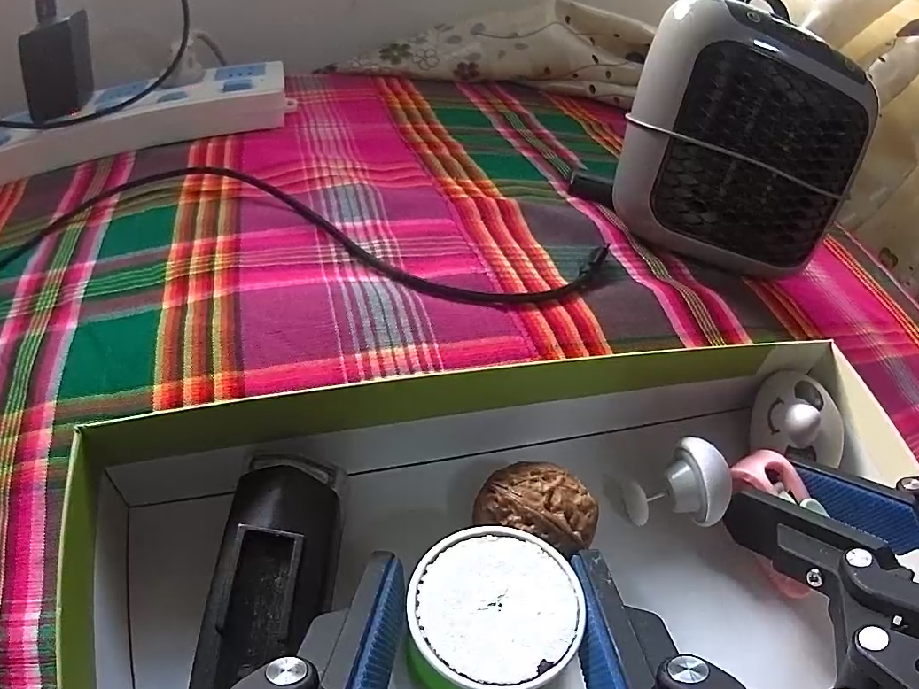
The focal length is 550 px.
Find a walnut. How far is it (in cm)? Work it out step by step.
Location: (540, 498)
Opposite edges: (484, 484), (596, 522)
Span in the image = sqrt((596 - 484)**2 + (522 - 484)**2) = 118 px
True span ~ 2.8 cm
Distance from the camera = focal length * true span / span in the image = 550 * 2.8 / 118 = 13.1 cm
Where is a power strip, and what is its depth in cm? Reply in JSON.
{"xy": [240, 98], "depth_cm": 25.0}
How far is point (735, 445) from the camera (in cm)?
17.7
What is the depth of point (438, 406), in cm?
13.3
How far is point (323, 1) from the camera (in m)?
0.330
